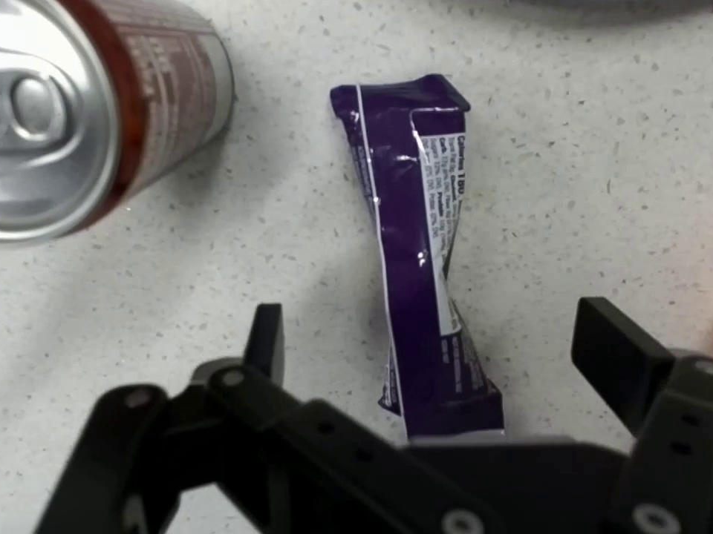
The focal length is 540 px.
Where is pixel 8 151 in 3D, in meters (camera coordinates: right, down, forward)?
(-0.067, -0.022, 0.100)

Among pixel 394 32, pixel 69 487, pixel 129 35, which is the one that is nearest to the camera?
pixel 69 487

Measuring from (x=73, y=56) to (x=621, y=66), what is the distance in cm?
17.7

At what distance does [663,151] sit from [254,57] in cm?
15.3

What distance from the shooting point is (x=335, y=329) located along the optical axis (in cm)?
23.3

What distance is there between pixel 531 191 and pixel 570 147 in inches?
0.81

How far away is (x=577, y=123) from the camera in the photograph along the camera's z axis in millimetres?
201

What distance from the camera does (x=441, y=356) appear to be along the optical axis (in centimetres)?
19.8

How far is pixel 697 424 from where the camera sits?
92 millimetres

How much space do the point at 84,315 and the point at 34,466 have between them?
93 millimetres

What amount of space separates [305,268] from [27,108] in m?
0.134

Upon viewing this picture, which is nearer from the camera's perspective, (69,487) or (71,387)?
(69,487)

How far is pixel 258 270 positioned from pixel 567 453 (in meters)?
0.152

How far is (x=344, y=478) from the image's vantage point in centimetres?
7.9

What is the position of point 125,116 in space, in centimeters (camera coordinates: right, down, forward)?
(-4.4, -2.9, 10.1)

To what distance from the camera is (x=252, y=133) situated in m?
0.201

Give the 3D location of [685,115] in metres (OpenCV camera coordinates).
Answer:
(0.117, -0.054, 0.200)

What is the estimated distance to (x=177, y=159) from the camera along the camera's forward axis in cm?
14.4

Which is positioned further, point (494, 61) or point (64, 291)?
point (64, 291)

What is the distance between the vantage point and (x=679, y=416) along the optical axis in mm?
94

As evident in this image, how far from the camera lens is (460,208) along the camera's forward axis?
19.2cm

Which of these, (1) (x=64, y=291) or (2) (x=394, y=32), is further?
(1) (x=64, y=291)

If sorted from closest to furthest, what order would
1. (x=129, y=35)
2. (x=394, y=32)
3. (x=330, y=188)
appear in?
(x=129, y=35) → (x=394, y=32) → (x=330, y=188)
